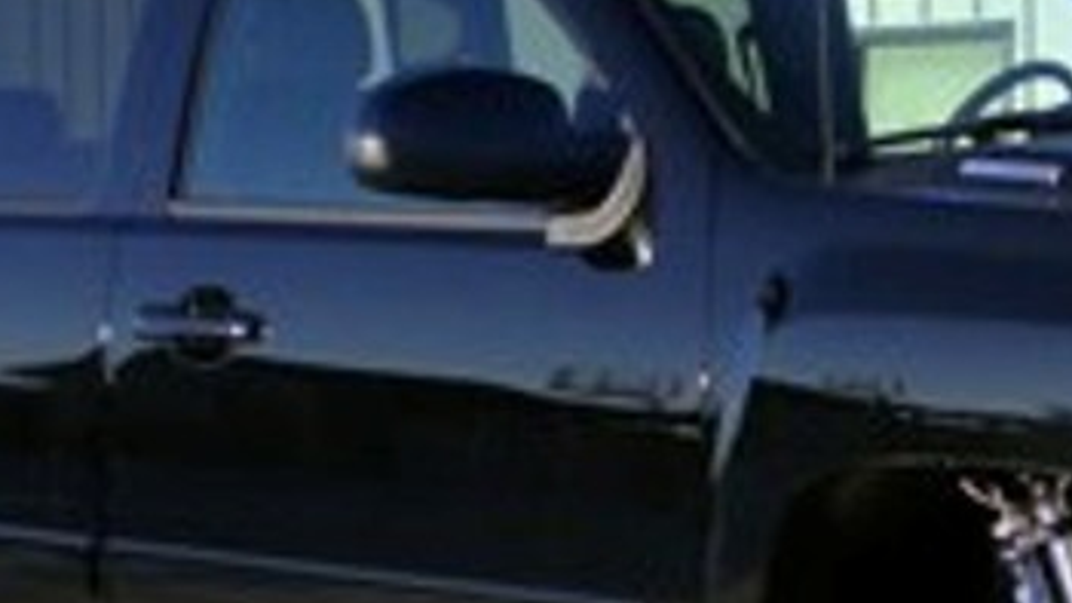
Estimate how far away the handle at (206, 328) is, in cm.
528.7
